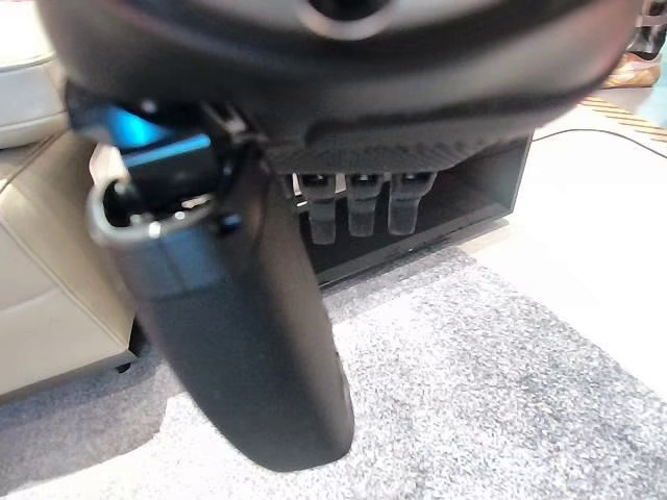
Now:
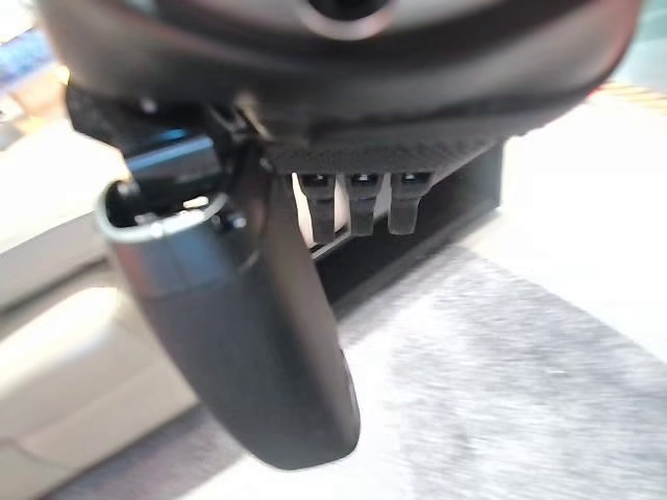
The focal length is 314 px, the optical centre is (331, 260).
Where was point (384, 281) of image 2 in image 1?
[364, 270]
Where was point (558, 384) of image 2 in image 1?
[547, 426]
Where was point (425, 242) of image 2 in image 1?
[420, 235]
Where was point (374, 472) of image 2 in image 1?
[300, 493]
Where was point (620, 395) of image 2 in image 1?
[621, 453]
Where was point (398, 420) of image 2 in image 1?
hidden
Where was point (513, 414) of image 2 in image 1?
[486, 452]
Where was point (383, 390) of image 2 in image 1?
hidden
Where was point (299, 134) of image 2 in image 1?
on the gripper
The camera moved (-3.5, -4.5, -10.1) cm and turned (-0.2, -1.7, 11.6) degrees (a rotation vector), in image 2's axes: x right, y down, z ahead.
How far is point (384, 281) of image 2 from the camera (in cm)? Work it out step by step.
In image 1: (364, 270)
Lens distortion: small
Corrected for the turn = (364, 270) rotated by (0.2, 1.7, -11.6) degrees = (375, 261)
Parallax in y = 261 − 281 = -20 px
Pixels from centre = 261 − 260 = 1 px
Depth = (focal length × move down − pixels from centre × move ahead) ÷ parallax = (314 × (-4.5) − 1 × (-10.1)) ÷ (-20) = (-1413 − (-10.1)) ÷ (-20) = -1402.9 ÷ (-20) = 70.1 cm
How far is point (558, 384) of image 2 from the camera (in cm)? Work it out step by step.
In image 1: (547, 426)
Lens distortion: small
Corrected for the turn = (547, 426) rotated by (0.2, 1.7, -11.6) degrees = (590, 380)
Parallax in x = 590 − 558 = 32 px
Pixels from centre = 590 − 331 = 259 px
Depth = (focal length × move right − pixels from centre × move ahead) ÷ parallax = (314 × (-3.5) − 259 × (-10.1)) ÷ 32 = (-1099 − (-2615.9)) ÷ 32 = 1516.9 ÷ 32 = 47.4 cm
